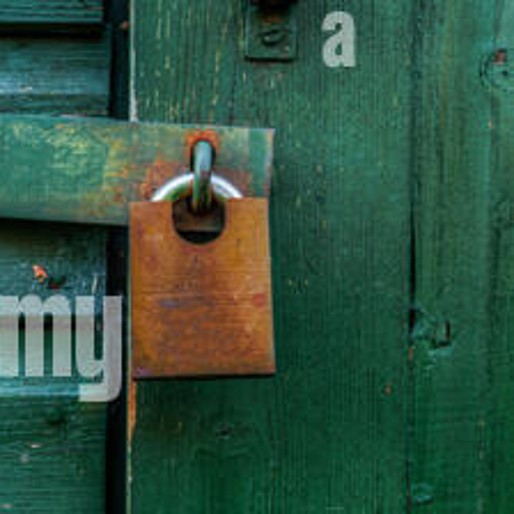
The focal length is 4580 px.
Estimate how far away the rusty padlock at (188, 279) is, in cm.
169.8
